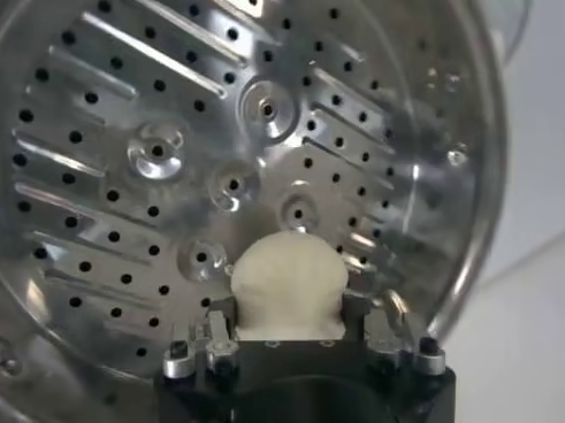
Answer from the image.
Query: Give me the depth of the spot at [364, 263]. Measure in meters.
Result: 0.294 m
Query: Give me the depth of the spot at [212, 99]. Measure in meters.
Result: 0.226 m
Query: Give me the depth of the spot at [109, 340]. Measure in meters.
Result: 0.235 m
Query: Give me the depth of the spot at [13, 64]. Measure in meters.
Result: 0.183 m
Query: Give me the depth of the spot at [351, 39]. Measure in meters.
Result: 0.252 m
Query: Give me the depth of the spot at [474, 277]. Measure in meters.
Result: 0.244 m
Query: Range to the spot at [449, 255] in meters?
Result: 0.255 m
